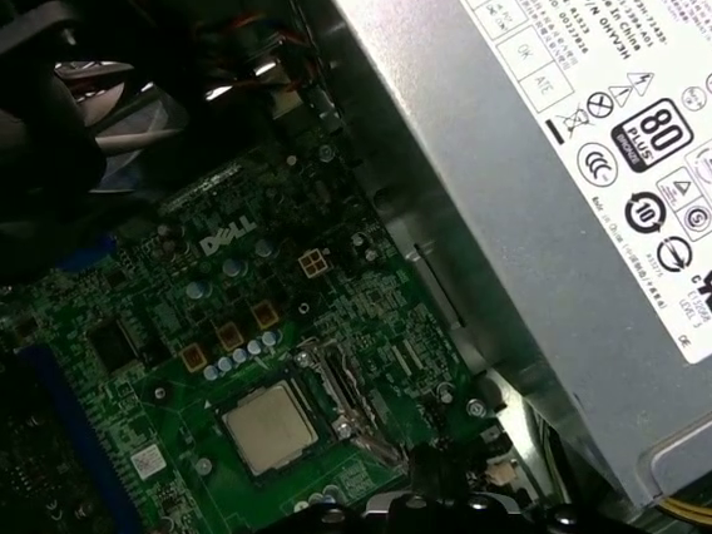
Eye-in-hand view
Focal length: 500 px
Prompt: Check whether the width of the cpu at pixel [265, 426] is under 1 cm. Reply YES or NO.
Response: NO

Prompt: Which one is closer to the lens, the grey power supply at pixel [597, 198] or the cpu at pixel [265, 426], in this image?
Response: the grey power supply

